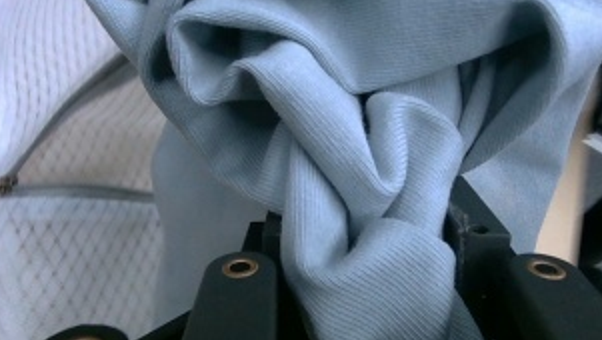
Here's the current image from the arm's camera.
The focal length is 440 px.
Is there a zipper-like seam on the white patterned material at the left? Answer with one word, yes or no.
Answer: Yes
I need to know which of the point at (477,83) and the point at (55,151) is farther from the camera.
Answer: The point at (55,151), by depth.
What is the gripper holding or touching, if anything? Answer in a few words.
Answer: A bunched-up piece of fabric
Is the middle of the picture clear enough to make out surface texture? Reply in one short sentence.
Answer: Yes, the middle is fairly sharp and fine surface lines are visible.
